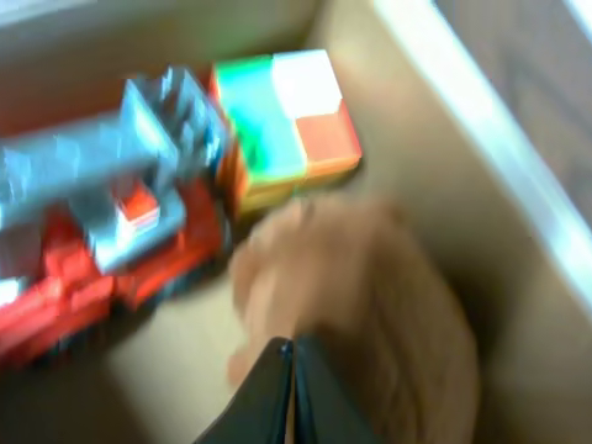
[request] In three-dimensional space, how far apart are the cube at (284, 117) and the truck at (62, 247)?
a. 92 millimeters b. 65 millimeters
[reply] a
[request] In three-dimensional space, how far apart are the spot at pixel (405, 138) and the spot at pixel (216, 300)?
a. 105 millimeters b. 24 millimeters c. 50 millimeters d. 220 millimeters
[reply] a
[request] In three-dimensional space, how far apart are the spot at pixel (585, 133) and the spot at pixel (120, 382)?
a. 1201 millimeters b. 637 millimeters c. 338 millimeters d. 2266 millimeters
[reply] c
